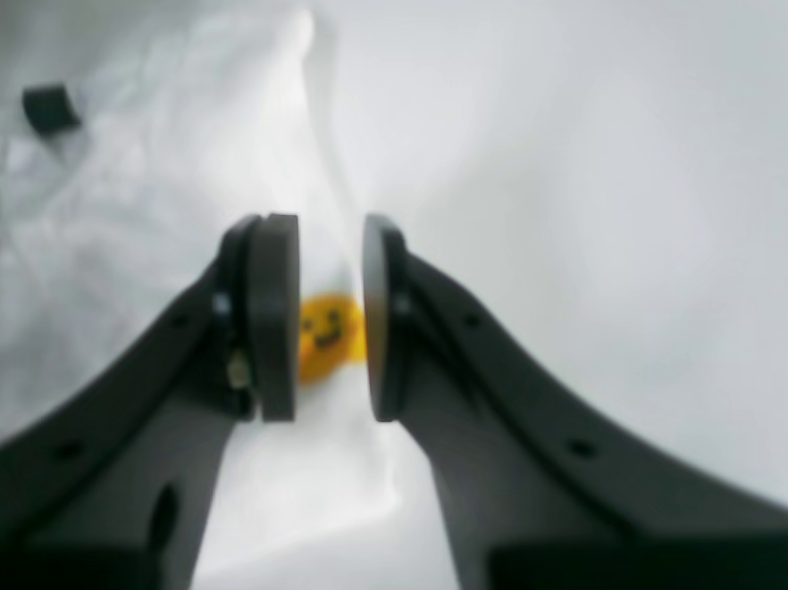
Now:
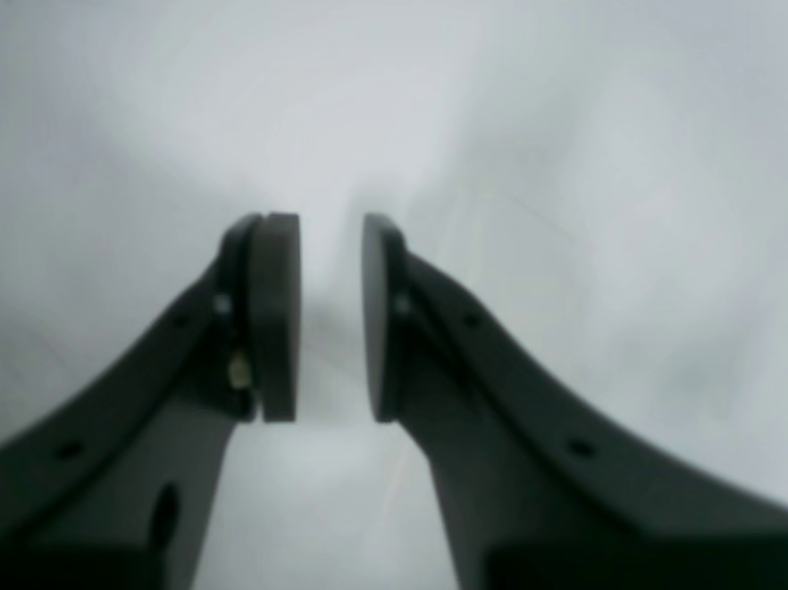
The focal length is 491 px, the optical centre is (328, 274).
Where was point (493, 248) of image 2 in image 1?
hidden
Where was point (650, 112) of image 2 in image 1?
[616, 327]
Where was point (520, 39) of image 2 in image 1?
[500, 244]
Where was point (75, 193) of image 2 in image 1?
[78, 348]
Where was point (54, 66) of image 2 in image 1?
[71, 220]
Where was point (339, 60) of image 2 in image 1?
[335, 245]
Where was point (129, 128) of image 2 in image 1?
[134, 290]
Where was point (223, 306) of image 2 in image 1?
on the gripper
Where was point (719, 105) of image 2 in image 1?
[678, 328]
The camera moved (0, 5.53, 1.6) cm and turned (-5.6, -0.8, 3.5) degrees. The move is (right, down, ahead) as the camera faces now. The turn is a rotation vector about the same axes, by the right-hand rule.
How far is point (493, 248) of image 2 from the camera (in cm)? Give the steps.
Same point in image 1: hidden, so can't triangulate
Depth by eye ≈ 18.1 cm
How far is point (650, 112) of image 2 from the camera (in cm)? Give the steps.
Same point in image 1: (616, 327)
Lens distortion: small
Without the rotation = (616, 327) rotated by (5.6, 0.8, -3.5) degrees = (625, 261)
Parallax in y = 261 − 112 = 149 px
Pixels from centre = 261 − 274 = -13 px
Depth = (focal length × move down − pixels from centre × move ahead) ÷ parallax = (491 × 5.53 − (-13) × 1.6) ÷ 149 = (2715.23 − (-20.8)) ÷ 149 = 2736.03 ÷ 149 = 18.4 cm
